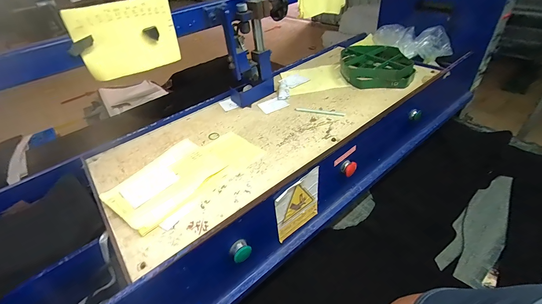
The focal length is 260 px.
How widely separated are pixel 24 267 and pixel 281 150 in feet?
1.814

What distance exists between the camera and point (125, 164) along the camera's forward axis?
64.2cm

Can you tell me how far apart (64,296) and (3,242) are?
0.500 feet

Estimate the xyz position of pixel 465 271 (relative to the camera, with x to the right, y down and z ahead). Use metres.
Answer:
(0.498, 0.306, 0.670)

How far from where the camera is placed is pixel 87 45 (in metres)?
0.544

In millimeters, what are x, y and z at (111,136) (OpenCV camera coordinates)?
(-1169, -115, 1920)

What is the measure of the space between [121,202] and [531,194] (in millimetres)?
1277

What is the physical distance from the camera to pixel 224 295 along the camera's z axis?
562 mm

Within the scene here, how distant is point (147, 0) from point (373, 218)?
84.3 centimetres

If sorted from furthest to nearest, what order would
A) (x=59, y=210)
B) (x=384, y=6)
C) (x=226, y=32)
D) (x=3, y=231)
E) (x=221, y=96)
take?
(x=384, y=6), (x=221, y=96), (x=226, y=32), (x=59, y=210), (x=3, y=231)

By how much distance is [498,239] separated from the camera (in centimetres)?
72.1

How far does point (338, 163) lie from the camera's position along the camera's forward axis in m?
0.640

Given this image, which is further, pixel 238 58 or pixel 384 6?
pixel 384 6

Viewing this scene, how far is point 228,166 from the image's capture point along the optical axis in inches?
23.19

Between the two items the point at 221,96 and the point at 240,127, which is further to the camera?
the point at 221,96

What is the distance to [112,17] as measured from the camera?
55.3 cm

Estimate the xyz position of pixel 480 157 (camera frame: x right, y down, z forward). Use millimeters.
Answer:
(772, 19, 962)

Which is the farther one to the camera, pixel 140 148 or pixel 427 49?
pixel 427 49

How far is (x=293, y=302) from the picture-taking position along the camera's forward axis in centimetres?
66.3

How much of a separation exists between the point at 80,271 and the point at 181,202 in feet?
0.854

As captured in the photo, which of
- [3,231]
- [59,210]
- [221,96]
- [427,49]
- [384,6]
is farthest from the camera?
[384,6]

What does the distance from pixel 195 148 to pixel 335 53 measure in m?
0.724

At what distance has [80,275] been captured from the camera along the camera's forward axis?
1.767 feet
